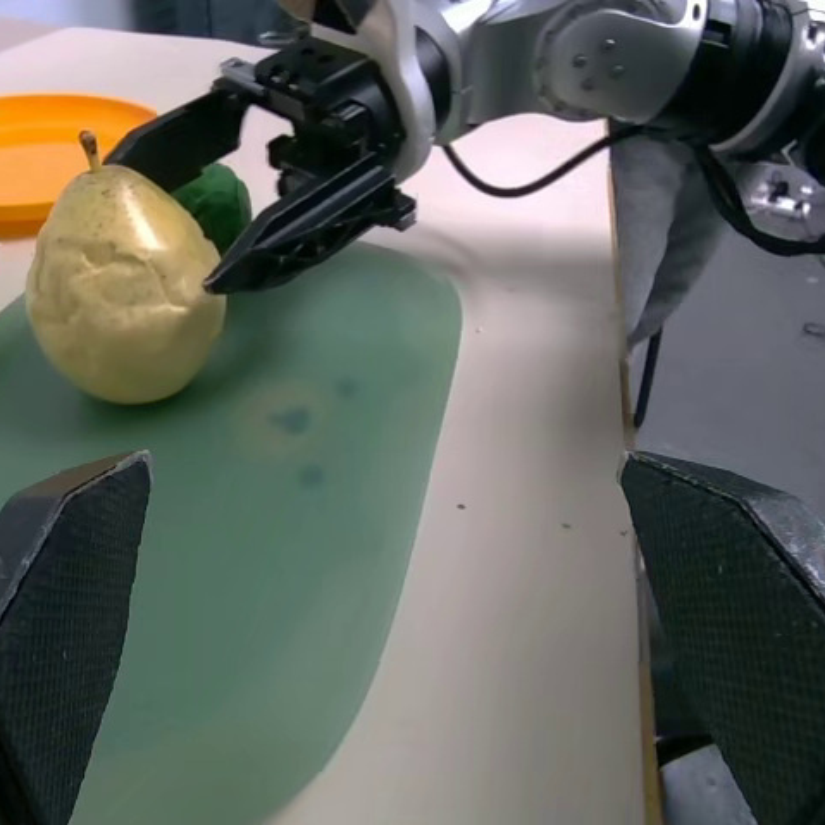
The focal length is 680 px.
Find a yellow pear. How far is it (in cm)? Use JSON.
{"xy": [121, 309], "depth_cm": 22.2}
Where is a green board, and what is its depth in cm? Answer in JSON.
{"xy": [293, 457], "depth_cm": 24.9}
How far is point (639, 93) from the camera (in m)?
0.28
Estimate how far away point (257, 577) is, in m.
0.21
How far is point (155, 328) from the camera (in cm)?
22.8
